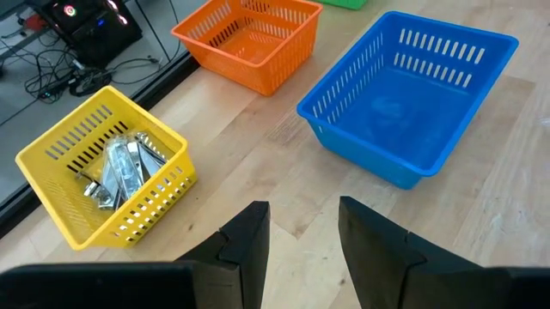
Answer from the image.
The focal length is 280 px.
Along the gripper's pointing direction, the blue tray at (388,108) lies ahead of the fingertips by 0.178 metres.
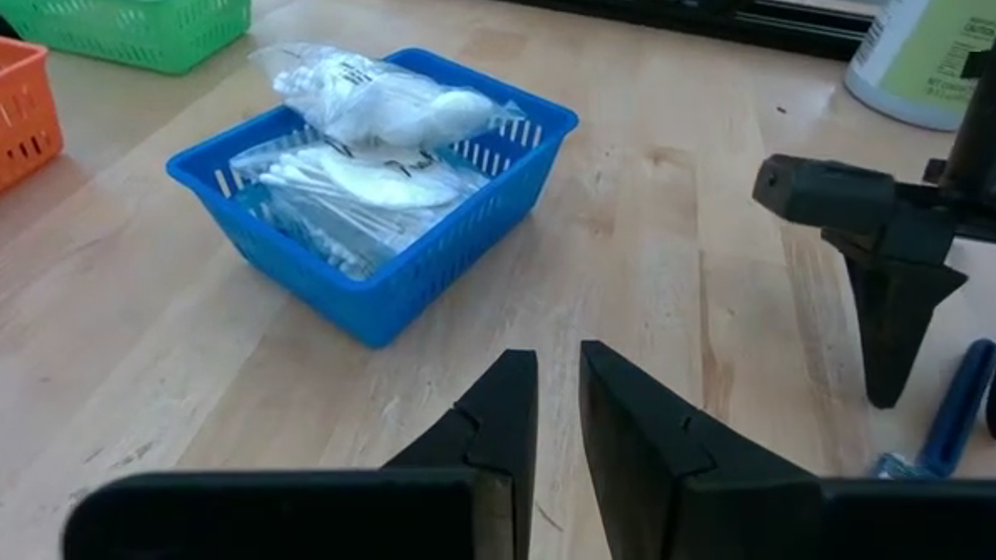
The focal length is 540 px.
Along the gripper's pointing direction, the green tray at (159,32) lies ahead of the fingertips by 0.276 metres.
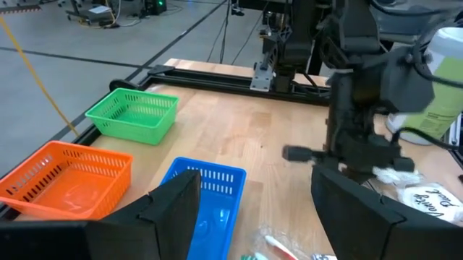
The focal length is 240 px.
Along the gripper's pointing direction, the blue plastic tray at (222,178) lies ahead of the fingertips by 0.220 metres.
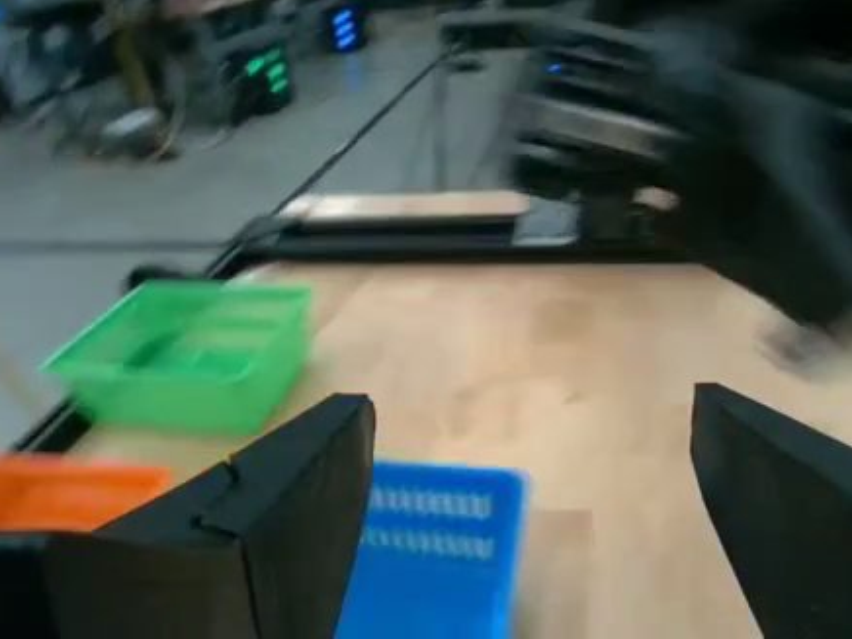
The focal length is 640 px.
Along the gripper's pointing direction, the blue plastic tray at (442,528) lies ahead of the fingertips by 0.155 metres.
